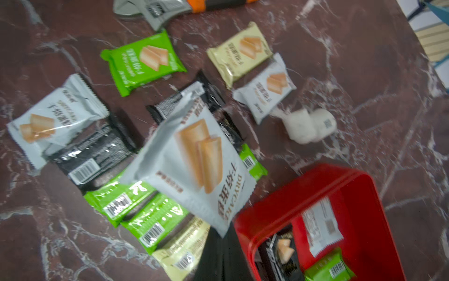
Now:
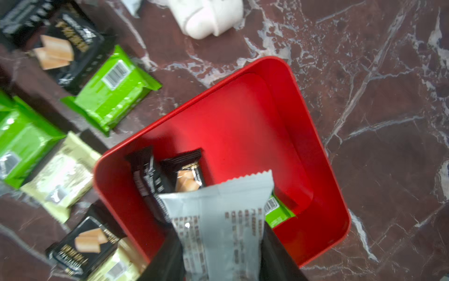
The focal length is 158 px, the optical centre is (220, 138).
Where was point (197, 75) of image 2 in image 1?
[290, 163]
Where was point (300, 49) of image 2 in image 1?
[354, 148]
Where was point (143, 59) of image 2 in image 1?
[256, 151]
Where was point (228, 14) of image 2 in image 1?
[326, 134]
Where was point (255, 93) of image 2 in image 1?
hidden
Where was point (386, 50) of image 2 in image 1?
[404, 151]
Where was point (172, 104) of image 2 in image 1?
[271, 184]
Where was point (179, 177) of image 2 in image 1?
[278, 244]
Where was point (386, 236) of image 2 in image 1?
out of view
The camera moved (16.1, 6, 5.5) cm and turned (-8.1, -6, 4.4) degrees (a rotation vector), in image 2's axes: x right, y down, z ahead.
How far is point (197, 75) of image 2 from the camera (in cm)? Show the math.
Same point in image 1: (290, 163)
Lens distortion: small, but non-square pixels can throw off triangulation
Estimated depth ≈ 17.9 cm
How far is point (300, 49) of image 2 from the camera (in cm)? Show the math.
Same point in image 1: (354, 148)
Lens distortion: small, but non-square pixels can throw off triangulation
Estimated depth ≈ 18.7 cm
